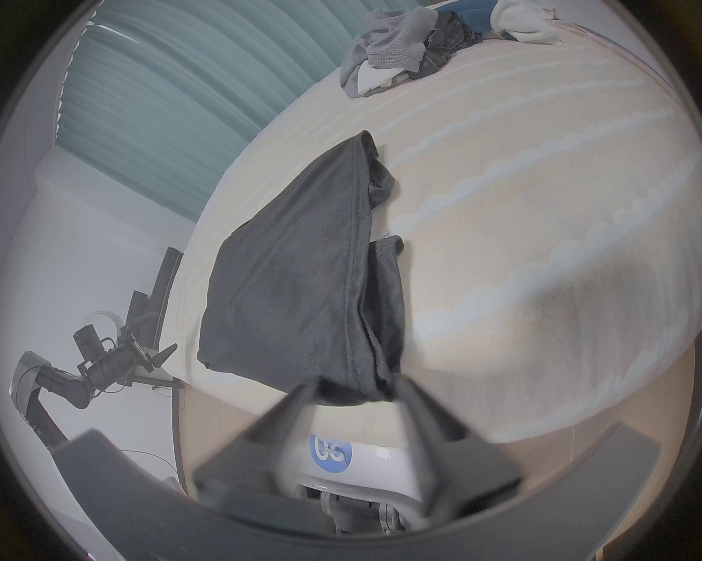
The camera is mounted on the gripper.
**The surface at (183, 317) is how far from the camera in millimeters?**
about 455 millimeters

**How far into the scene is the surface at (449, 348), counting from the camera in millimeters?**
about 90 millimeters

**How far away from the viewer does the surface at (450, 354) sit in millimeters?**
about 88 millimeters

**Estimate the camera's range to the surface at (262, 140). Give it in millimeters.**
about 724 millimeters

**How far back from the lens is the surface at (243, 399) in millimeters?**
about 181 millimeters

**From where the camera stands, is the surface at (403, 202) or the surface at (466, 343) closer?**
the surface at (466, 343)

